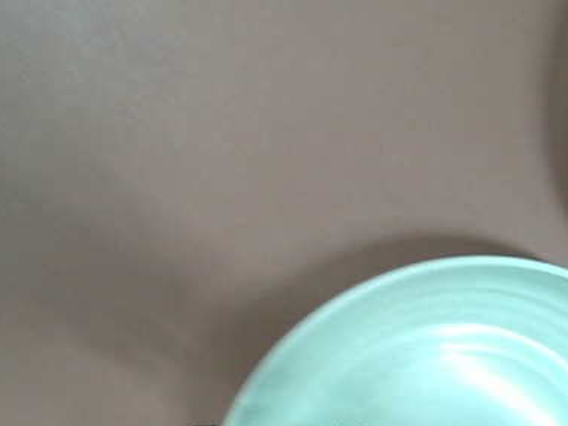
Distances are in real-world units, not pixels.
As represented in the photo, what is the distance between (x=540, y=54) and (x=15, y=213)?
21.1 cm

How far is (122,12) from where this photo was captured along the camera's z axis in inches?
8.91

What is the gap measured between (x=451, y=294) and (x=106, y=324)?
0.437 feet

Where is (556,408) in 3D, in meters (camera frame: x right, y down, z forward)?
(0.110, 0.079, 0.225)

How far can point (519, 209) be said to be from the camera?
229 millimetres

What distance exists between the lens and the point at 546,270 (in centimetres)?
20.1

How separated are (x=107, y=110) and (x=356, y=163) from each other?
0.096 meters

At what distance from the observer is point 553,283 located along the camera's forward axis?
0.676 ft

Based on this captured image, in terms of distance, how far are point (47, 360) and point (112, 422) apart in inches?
1.38

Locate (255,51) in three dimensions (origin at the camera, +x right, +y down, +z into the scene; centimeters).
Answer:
(-1.1, -6.1, 22.7)

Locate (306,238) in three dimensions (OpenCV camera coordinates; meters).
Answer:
(0.009, 0.010, 0.228)

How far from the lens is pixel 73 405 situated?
228mm

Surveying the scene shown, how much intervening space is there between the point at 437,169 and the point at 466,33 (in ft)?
0.174

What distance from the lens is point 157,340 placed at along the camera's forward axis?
22.8 cm

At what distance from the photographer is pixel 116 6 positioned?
226 millimetres

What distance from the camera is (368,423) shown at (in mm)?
225

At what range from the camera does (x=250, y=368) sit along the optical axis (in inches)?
9.00

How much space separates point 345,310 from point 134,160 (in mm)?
98
